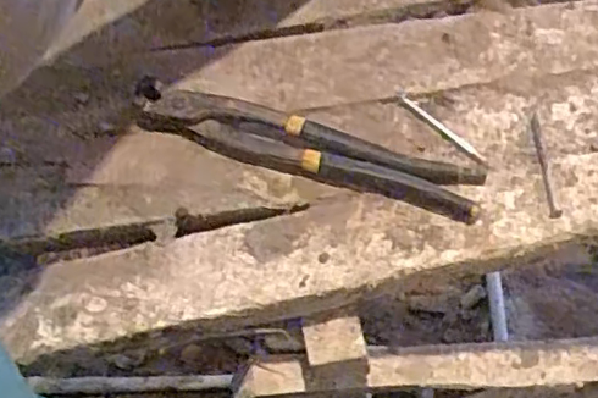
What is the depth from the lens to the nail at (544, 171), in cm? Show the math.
Opposite edges: (532, 113), (557, 218)
True span across the line of sight ≈ 7.0 cm
Apparent span = √((557 - 532)² + (218 - 113)²) = 108 px
Focal length ≈ 720 px
Depth = focal length × true span / apparent span = 720 × 7.0 / 108 = 46.7 cm
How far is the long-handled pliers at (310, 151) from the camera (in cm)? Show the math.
Opposite edges: (135, 90), (480, 184)
True span across the line of sight ≈ 22.2 cm
Apparent span = √((480 - 135)² + (184 - 90)²) = 358 px
Depth = focal length × true span / apparent span = 720 × 22.2 / 358 = 44.6 cm
